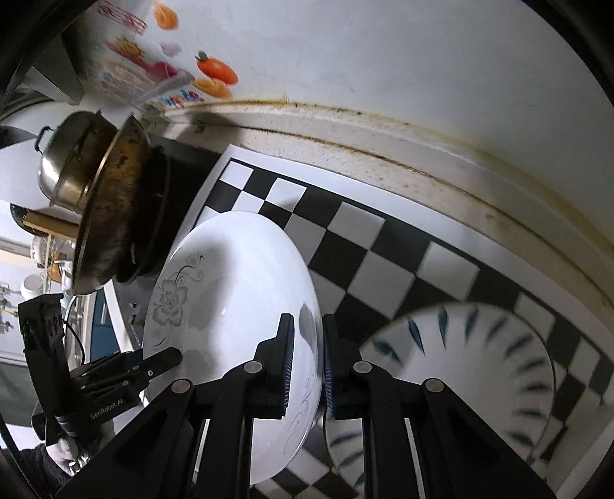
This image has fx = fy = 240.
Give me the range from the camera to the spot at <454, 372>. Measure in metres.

The depth is 0.138 m.

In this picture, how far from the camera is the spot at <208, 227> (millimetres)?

I'd say 187 mm.

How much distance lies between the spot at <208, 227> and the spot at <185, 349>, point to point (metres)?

I get 0.122 m.

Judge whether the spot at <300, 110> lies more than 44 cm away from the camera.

nope

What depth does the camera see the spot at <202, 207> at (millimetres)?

That's 300 mm.

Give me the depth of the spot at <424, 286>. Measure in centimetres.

About 16.4 cm from the camera.

